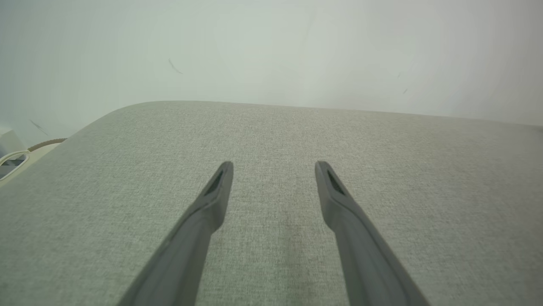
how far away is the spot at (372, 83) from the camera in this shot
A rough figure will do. 0.48 meters
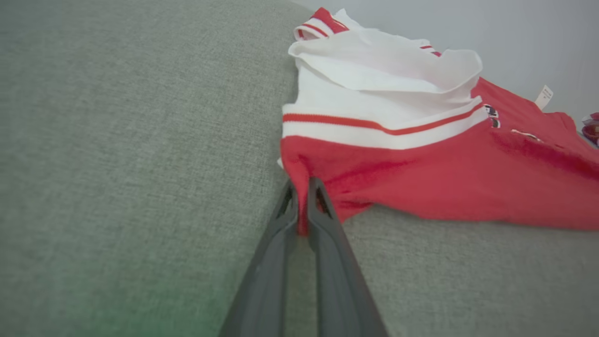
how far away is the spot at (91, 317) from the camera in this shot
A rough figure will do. 0.06 meters
